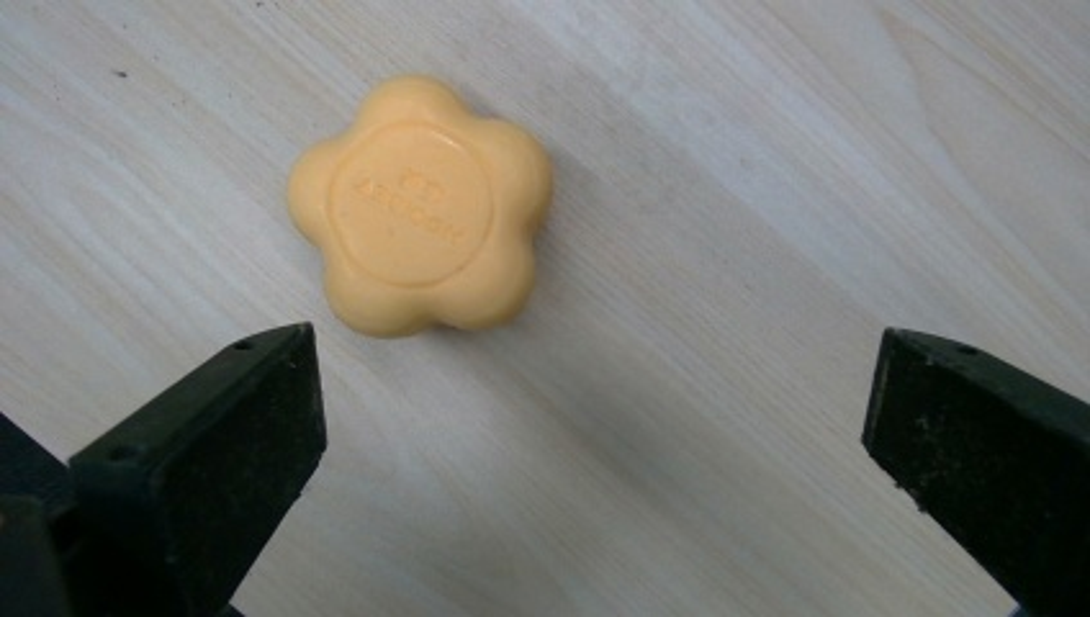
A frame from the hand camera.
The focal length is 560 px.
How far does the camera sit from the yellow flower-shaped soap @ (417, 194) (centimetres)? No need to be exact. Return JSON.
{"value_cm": 13}

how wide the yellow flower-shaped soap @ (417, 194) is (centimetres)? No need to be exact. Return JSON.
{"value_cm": 6}

